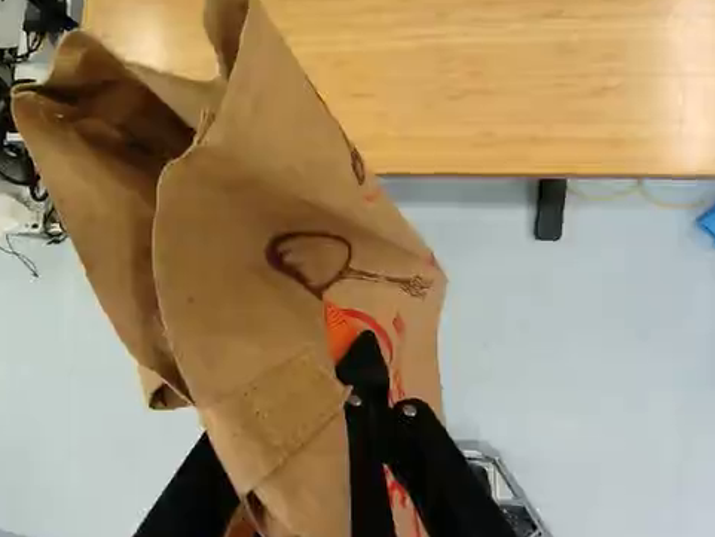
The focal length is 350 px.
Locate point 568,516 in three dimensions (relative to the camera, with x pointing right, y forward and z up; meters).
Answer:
(0.626, 1.113, -0.740)

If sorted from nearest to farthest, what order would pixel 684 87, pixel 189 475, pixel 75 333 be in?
pixel 189 475
pixel 684 87
pixel 75 333

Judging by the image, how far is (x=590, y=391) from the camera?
112.8 cm

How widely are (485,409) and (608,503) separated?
1.427 feet

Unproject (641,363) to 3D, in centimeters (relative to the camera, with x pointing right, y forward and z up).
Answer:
(84.0, 112.1, -28.2)

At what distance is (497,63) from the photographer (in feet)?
1.518

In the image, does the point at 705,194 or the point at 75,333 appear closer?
the point at 705,194

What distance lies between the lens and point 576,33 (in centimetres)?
45.8

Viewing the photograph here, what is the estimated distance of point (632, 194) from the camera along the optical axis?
113.8 cm

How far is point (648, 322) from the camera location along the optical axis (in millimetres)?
1124

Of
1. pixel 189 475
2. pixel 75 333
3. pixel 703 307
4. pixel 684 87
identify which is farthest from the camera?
pixel 75 333

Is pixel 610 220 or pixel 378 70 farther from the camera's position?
pixel 610 220

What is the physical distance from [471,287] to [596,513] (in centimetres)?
75.4

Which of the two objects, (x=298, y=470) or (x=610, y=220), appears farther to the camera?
(x=610, y=220)

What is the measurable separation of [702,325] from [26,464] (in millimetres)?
2347

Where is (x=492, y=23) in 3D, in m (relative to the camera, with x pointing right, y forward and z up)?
(0.174, 0.464, 0.319)

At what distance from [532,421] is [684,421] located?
42.7 cm

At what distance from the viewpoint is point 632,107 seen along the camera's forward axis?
0.452 meters

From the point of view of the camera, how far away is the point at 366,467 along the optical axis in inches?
4.16

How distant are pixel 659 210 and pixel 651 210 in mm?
21

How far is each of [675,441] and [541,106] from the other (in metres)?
1.189

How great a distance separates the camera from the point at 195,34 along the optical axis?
48.9cm

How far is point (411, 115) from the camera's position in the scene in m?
0.468
